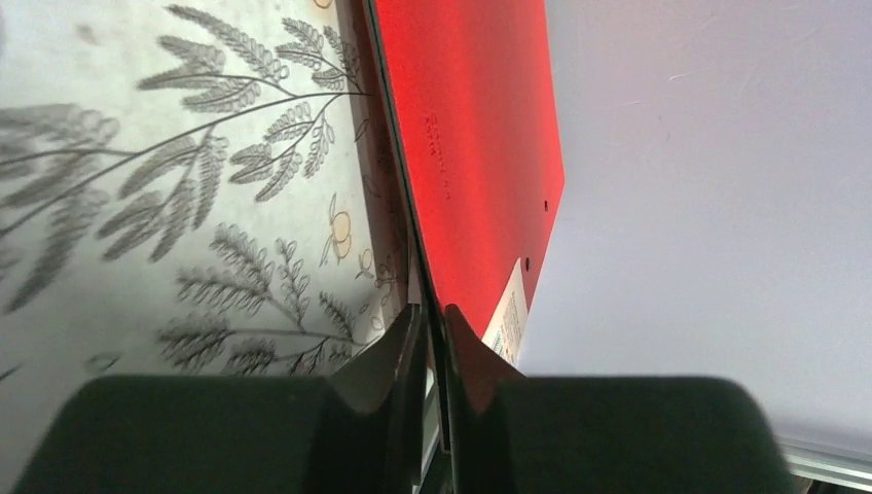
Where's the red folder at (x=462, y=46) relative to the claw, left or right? Right
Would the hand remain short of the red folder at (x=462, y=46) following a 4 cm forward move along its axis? Yes
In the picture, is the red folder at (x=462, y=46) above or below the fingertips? Above
